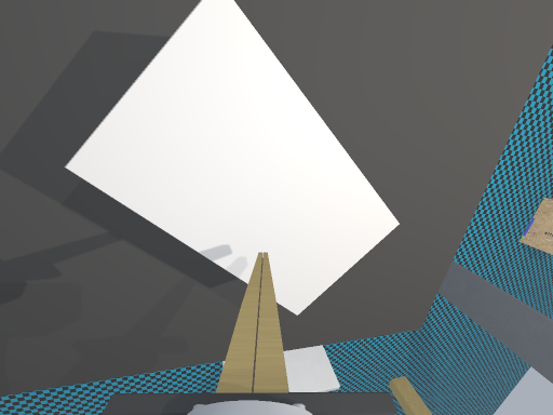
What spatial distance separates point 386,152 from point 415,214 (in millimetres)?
117

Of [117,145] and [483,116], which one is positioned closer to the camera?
[117,145]

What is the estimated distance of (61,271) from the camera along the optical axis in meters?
0.23

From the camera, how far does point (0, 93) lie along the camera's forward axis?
0.17 meters

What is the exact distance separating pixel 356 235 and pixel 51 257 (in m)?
0.32

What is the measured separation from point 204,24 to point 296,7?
12.7cm

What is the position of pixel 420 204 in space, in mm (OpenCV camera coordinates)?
(216, -4, 307)

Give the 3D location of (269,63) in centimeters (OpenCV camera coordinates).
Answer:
(-0.4, -8.9, 12.6)

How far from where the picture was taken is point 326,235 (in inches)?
7.19

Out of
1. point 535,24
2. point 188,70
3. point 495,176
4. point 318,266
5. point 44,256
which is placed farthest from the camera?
point 495,176

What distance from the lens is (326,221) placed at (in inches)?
6.98

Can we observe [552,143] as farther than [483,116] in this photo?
Yes

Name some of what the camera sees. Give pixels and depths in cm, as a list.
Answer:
- box (235, 160): 14.3 cm

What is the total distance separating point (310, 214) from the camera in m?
0.17

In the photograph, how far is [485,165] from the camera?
307 mm

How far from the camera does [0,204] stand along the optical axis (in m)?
0.20

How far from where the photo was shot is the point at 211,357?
0.33m

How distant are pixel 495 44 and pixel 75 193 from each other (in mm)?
495
